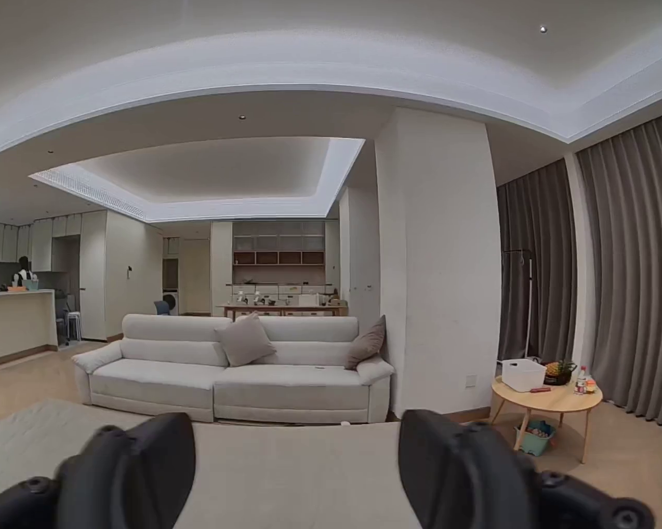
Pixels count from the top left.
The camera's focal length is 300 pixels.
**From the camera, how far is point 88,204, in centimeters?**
372.1

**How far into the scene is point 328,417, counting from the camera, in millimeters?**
1949

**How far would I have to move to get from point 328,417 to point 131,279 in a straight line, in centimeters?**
515.1

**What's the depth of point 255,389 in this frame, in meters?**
1.936

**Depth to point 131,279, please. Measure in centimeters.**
505.9

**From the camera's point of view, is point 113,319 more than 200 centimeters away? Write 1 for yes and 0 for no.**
1

